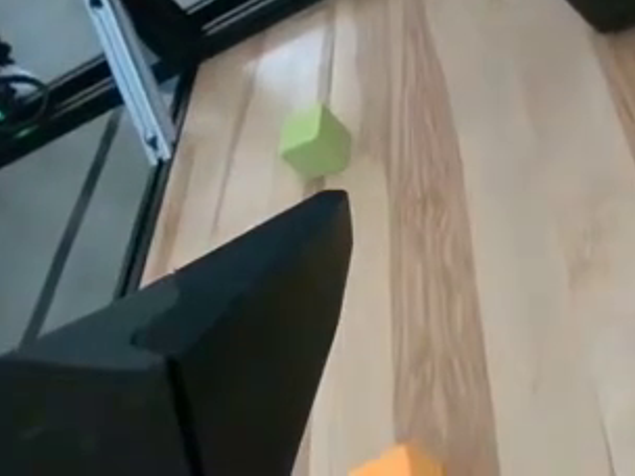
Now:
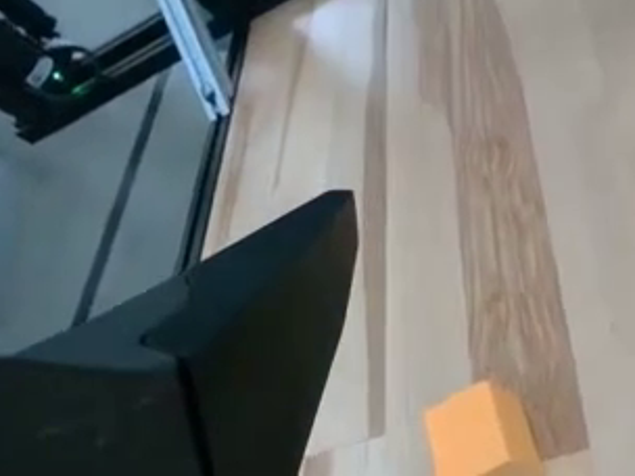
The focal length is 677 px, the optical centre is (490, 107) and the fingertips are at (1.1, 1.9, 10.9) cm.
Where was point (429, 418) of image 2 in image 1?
out of view
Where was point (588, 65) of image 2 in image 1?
[521, 122]
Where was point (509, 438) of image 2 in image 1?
out of view
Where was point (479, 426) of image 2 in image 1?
out of view
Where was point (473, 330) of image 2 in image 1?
[398, 392]
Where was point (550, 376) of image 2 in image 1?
[471, 441]
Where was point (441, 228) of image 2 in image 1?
[374, 285]
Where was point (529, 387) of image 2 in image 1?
[450, 452]
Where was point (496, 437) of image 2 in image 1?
out of view
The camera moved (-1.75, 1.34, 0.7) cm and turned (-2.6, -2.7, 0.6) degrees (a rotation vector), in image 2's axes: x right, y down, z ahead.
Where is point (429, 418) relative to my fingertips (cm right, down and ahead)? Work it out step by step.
In image 1: out of view, so can't triangulate
Estimated depth: about 25.0 cm
Right of the camera = (x - centre x) * depth / focal length = (429 - 490) * 25.0 / 677 = -2.3 cm
Down from the camera = (y - centre y) * depth / focal length = (418 - 107) * 25.0 / 677 = 11.5 cm
Offset = (right, down, depth) - fingertips = (-2.3, 11.5, 25.0) - (1.1, 1.9, 10.9) = (-3.4, 9.6, 14.1) cm
Is that point where the fingertips would close? no
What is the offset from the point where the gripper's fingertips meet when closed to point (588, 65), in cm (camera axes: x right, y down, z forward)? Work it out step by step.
In image 1: (521, 122)
Lens distortion: small
With the camera's turn undone = (521, 122) rotated by (2.6, 2.7, -0.6) degrees = (553, 91)
Disparity in x = 553 - 588 = -35 px
Pixels from centre = 553 - 490 = 63 px
Depth = (focal length * move right - pixels from centre * move ahead) / disparity = (677 * (-1.75) - 63 * 0.7) / (-35) = (-1184.75 - 44.1) / (-35) = -1228.85 / (-35) = 35.1 cm
Right of the camera = (x - centre x) * depth / focal length = (588 - 490) * 35.1 / 677 = 5.1 cm
Down from the camera = (y - centre y) * depth / focal length = (65 - 107) * 35.1 / 677 = -2.2 cm
Offset = (right, down, depth) - fingertips = (5.1, -2.2, 35.1) - (1.1, 1.9, 10.9) = (4.0, -4.1, 24.2) cm
Is that point where the fingertips would close? no
